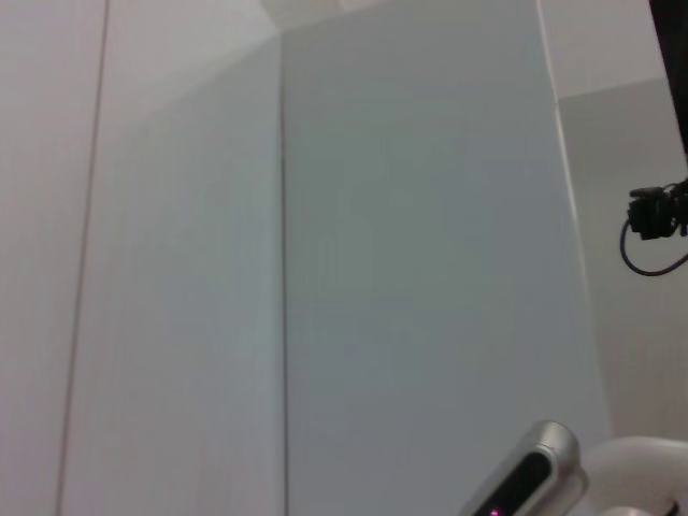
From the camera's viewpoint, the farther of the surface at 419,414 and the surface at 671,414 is the surface at 671,414.
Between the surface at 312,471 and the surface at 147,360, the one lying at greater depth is the surface at 312,471.
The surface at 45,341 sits 18.5 inches from the camera.
